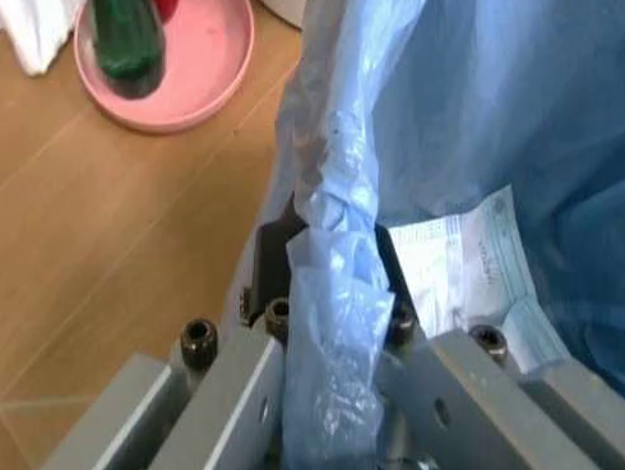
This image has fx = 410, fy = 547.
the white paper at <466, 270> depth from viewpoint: 25 cm
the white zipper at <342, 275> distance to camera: No white zipper visible
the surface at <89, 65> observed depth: 44 cm
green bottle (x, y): <120, 12>
